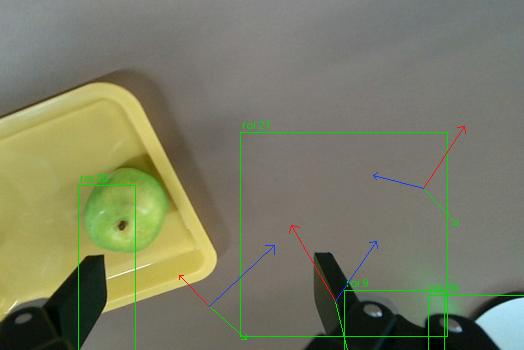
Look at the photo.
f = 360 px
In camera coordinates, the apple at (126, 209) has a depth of 32.6 cm.
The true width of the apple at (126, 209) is 7.4 cm.
